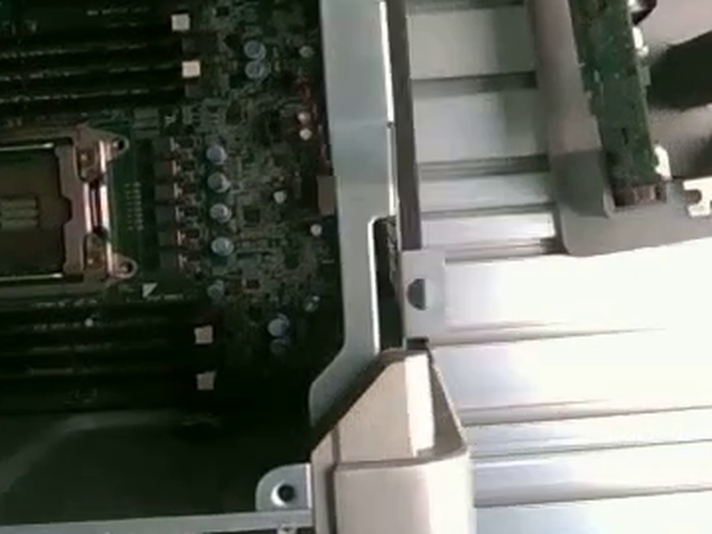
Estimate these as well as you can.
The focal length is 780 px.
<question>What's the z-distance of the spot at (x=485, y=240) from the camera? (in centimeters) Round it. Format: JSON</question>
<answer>{"value_cm": 37}</answer>
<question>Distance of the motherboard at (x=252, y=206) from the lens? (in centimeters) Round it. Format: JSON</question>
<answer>{"value_cm": 35}</answer>
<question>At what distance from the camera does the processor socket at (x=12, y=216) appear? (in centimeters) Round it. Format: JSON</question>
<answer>{"value_cm": 35}</answer>
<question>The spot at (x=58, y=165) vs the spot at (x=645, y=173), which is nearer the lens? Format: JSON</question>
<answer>{"value": "spot at (x=645, y=173)"}</answer>
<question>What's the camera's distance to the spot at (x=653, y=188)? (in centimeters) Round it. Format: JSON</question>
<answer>{"value_cm": 30}</answer>
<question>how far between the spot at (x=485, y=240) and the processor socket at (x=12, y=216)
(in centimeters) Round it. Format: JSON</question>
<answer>{"value_cm": 22}</answer>
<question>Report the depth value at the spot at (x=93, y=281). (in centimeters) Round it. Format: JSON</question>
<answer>{"value_cm": 35}</answer>
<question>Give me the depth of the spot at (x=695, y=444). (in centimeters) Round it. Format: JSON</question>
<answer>{"value_cm": 38}</answer>
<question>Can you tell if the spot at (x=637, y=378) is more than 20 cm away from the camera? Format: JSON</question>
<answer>{"value": true}</answer>
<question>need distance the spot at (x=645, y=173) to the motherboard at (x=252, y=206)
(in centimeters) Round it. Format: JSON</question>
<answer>{"value_cm": 17}</answer>
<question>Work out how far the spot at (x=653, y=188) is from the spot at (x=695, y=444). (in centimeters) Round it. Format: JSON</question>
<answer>{"value_cm": 15}</answer>
